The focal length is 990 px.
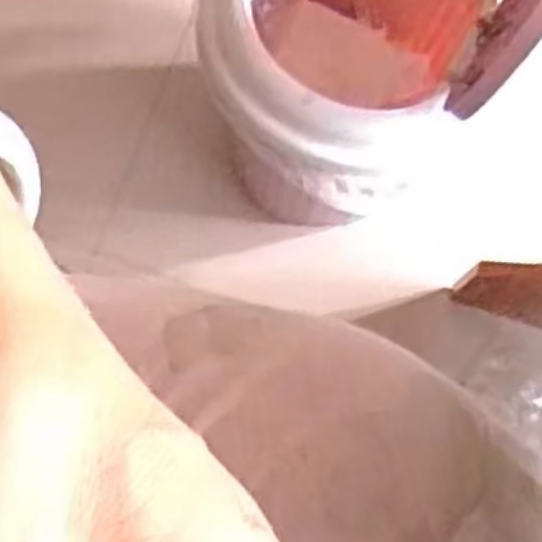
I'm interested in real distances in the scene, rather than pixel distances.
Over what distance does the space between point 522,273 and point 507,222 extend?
0.426 meters

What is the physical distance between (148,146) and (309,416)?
2.387ft

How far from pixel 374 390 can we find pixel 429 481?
1.43 inches

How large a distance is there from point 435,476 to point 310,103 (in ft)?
1.241

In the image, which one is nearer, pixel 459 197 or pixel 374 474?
pixel 374 474

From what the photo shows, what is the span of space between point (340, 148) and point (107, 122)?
419 millimetres

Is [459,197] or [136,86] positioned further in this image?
[459,197]

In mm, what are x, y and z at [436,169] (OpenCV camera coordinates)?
(200, -124, 1205)

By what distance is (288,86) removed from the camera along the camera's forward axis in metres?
0.689

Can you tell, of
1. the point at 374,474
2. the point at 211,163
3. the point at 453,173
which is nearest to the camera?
the point at 374,474

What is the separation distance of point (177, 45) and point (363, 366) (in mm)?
708

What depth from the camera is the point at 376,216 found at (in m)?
1.211

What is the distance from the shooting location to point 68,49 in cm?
102.9

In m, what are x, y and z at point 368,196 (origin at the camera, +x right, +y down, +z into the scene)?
(0.078, -0.060, 0.792)

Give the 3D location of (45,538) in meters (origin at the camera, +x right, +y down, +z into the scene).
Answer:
(-0.035, 0.042, 0.157)

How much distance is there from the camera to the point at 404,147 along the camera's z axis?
2.373 feet

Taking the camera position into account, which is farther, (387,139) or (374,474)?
(387,139)

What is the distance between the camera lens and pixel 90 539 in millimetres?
162

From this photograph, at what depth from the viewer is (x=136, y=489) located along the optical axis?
16.6 cm

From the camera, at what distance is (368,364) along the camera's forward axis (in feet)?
1.194

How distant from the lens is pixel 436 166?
1.204 metres

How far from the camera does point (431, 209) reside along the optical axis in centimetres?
121.7

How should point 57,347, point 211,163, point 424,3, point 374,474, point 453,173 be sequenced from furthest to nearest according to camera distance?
1. point 453,173
2. point 211,163
3. point 424,3
4. point 374,474
5. point 57,347
